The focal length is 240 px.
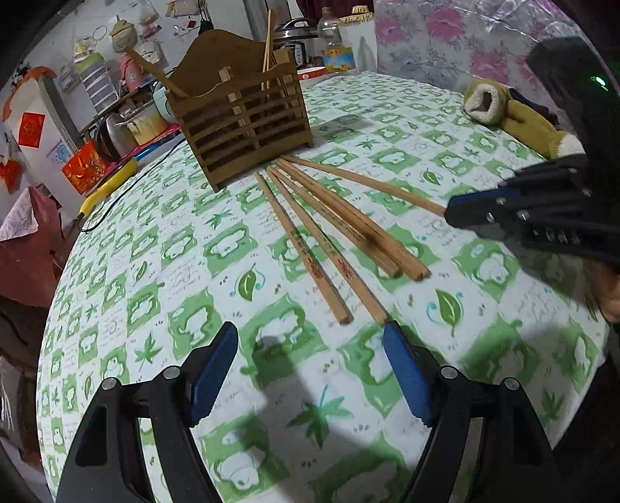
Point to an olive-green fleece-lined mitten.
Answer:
[511,108]

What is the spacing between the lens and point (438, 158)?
0.213 meters

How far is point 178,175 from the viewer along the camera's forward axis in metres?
0.332

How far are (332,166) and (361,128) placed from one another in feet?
0.364

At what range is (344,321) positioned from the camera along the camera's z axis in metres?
0.129

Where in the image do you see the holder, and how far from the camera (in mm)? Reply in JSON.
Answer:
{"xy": [240, 116], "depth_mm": 217}

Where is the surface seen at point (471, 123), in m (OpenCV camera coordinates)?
(0.252, -0.220, 0.262)

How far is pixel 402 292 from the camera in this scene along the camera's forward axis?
5.24 inches

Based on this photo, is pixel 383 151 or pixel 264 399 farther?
pixel 383 151

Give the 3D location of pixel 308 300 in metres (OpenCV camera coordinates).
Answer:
(-0.002, 0.022, 0.143)

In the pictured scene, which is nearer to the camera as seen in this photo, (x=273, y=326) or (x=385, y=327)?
(x=385, y=327)

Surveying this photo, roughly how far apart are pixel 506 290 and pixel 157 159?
687 mm

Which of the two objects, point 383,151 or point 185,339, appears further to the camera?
point 383,151

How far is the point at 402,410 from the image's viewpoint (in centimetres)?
9.0

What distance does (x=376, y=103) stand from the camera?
356 mm

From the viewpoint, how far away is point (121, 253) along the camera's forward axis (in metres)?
0.227

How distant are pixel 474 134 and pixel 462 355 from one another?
0.311 m

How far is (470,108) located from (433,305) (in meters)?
0.343

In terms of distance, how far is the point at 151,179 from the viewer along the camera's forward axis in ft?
1.192
